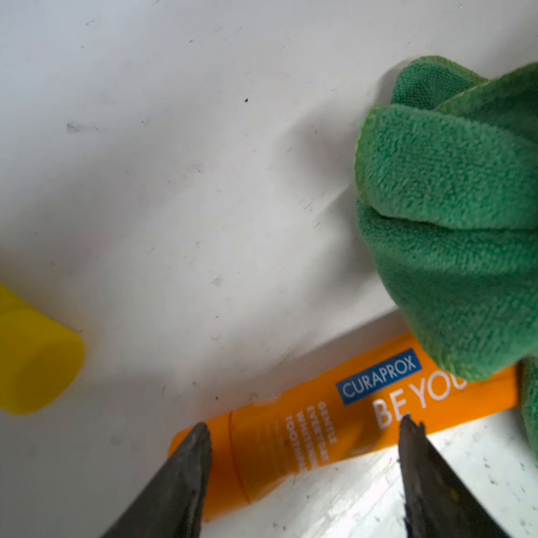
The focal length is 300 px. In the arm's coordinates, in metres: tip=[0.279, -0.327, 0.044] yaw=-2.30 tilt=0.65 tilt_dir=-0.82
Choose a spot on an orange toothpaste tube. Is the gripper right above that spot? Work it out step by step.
Orange toothpaste tube: at (344, 416)
Spot straight below the gripper: (299, 420)
Gap right in the image ≈ 0.016 m
Gap up in the image ≈ 0.001 m
Image right, in the arm's axes = (cos(yaw), sin(yaw)) = (cos(-2.30), sin(-2.30)) = (-0.666, -0.746)
Image up, in the arm's axes = (-sin(yaw), cos(yaw)) = (0.746, -0.666)
Move = gap right × image right + gap up × image up = 0.016 × (-0.666, -0.746) + 0.001 × (0.746, -0.666) = (-0.010, -0.013) m
New position = tip + move = (0.279, -0.327) + (-0.010, -0.013) = (0.269, -0.340) m
Length of the move = √((-0.010)² + (-0.013)²) = 0.016 m
Lined up (within 0.02 m)? 0.016 < 0.02, so yes
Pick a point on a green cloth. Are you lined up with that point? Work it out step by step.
Green cloth: at (478, 223)
Spot straight below the gripper: (299, 420)
Gap right in the image ≈ 0.044 m
Gap up in the image ≈ 0.056 m
Image right, in the arm's axes = (cos(yaw), sin(yaw)) = (cos(-2.30), sin(-2.30)) = (-0.666, -0.746)
Image up, in the arm's axes = (-sin(yaw), cos(yaw)) = (0.746, -0.666)
Move = gap right × image right + gap up × image up = 0.044 × (-0.666, -0.746) + 0.056 × (0.746, -0.666) = (0.012, -0.070) m
New position = tip + move = (0.279, -0.327) + (0.012, -0.070) = (0.291, -0.397) m
Length of the move = √(0.012² + (-0.070)²) = 0.071 m
Lined up (within 0.02 m)? 0.071 ≥ 0.02, so no
